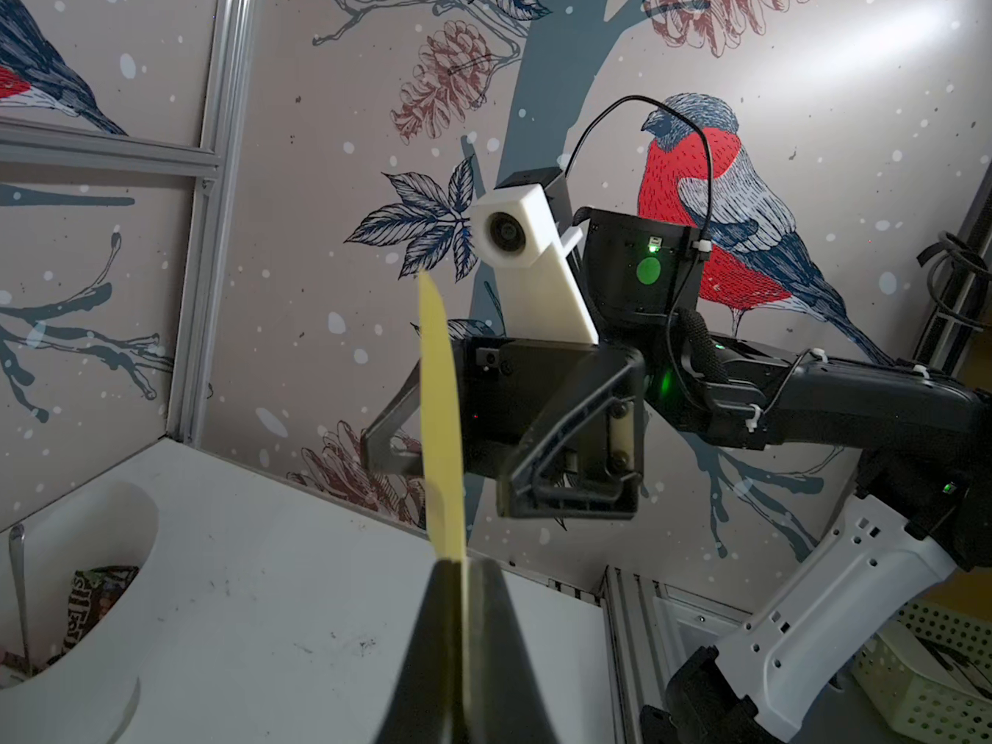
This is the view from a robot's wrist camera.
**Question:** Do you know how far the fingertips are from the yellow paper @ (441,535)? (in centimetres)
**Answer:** Close to 1.0 cm.

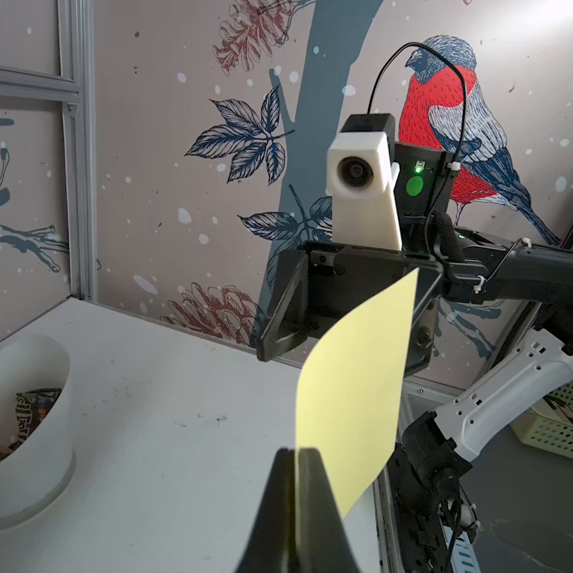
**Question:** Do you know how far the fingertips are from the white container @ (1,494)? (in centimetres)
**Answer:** Close to 43.2 cm.

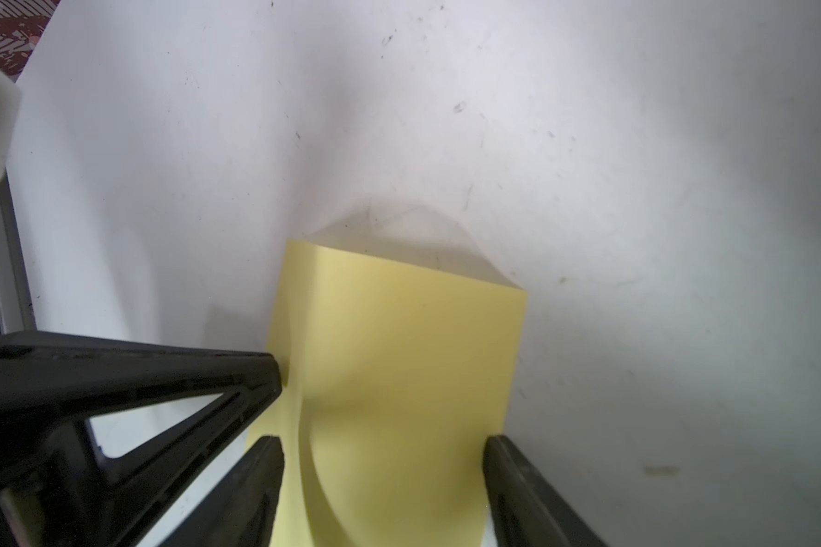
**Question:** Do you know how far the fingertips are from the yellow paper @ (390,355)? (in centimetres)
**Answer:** Close to 2.7 cm.

